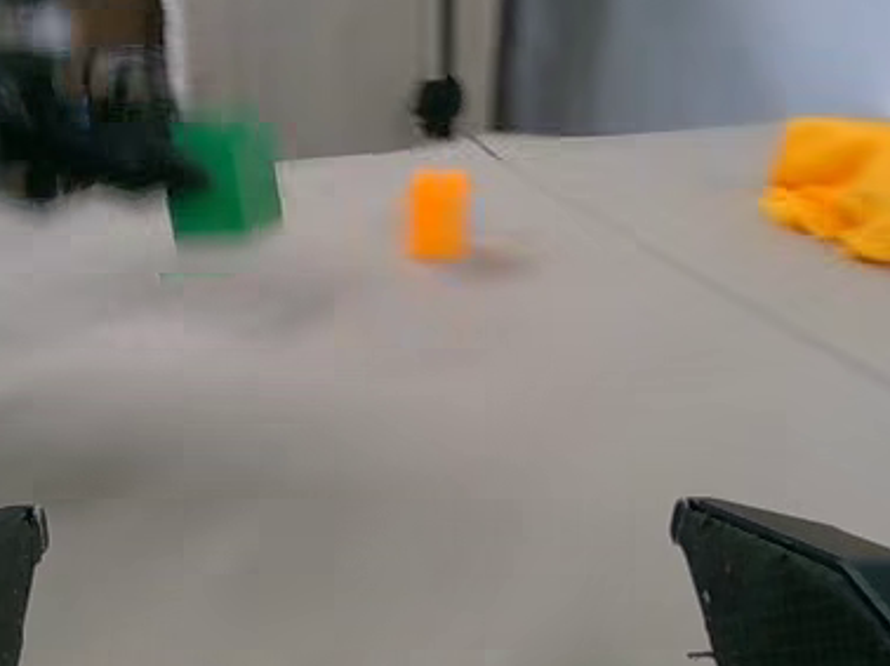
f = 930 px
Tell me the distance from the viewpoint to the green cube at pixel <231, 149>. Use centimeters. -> 37.5
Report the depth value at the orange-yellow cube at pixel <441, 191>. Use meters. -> 0.534
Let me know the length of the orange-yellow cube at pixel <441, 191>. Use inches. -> 2.0
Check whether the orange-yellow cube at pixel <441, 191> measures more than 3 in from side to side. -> no
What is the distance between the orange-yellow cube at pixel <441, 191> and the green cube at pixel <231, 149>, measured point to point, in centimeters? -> 19.3
